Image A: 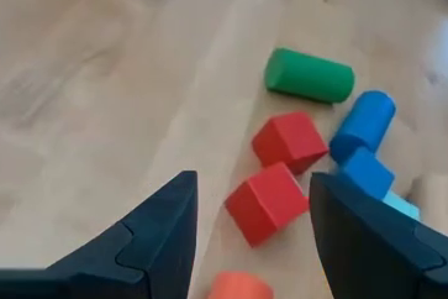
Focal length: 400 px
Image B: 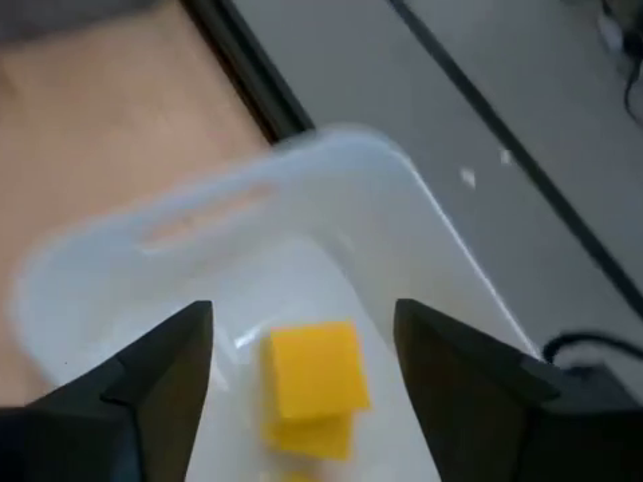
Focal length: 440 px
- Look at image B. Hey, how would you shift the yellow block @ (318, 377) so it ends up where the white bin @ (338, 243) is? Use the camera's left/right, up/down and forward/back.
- Right 0.6 inches / up 2.0 inches / forward 1.9 inches
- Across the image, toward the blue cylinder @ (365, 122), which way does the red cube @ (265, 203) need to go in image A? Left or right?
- Right
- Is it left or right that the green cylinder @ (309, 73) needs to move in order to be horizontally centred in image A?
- Left
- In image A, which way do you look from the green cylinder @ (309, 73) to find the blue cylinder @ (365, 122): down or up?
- Down
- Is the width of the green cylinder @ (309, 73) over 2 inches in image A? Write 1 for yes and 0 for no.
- 0
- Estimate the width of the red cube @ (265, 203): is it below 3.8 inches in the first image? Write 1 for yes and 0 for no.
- 1
